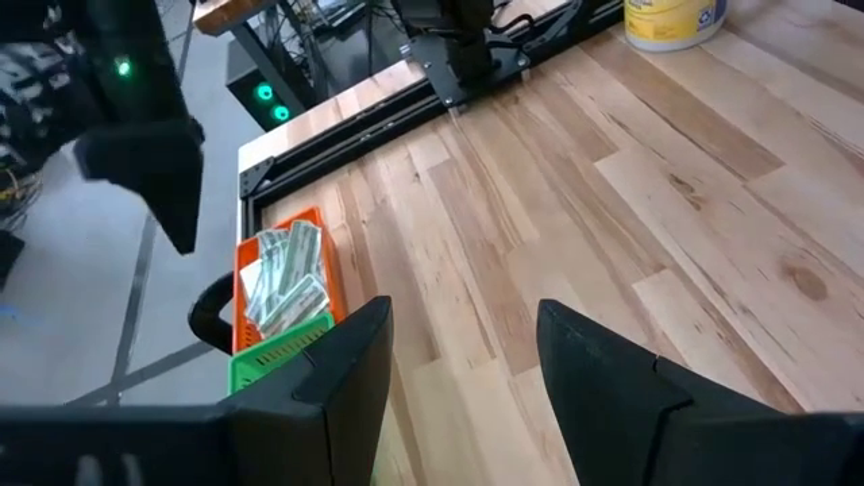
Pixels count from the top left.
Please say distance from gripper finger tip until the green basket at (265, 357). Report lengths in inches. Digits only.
14.4
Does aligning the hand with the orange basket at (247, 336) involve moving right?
No
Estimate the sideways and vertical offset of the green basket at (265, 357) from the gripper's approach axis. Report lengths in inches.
left 6.8, down 7.4
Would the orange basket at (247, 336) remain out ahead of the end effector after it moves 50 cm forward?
No
